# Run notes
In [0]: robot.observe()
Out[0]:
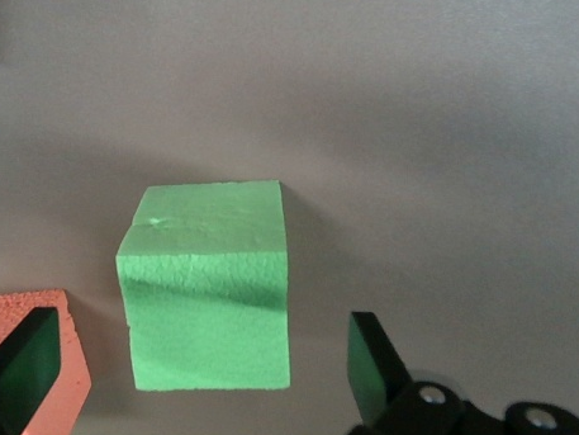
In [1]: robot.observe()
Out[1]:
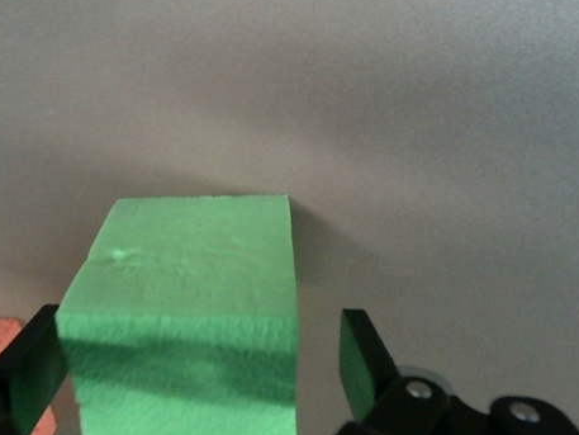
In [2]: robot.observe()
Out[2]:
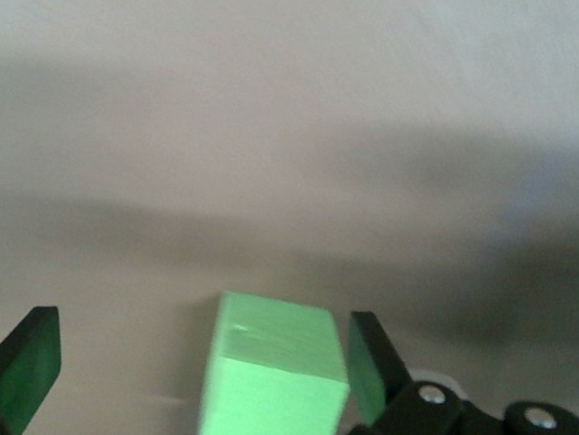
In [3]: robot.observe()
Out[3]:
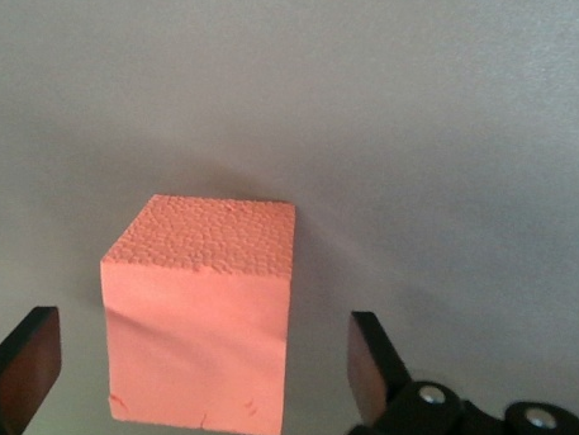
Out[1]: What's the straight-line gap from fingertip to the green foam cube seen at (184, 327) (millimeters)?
50 millimeters

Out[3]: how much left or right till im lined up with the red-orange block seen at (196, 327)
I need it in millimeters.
Left by 2 millimeters

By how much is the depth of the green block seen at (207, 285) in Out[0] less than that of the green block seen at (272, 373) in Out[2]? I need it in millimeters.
52 millimeters

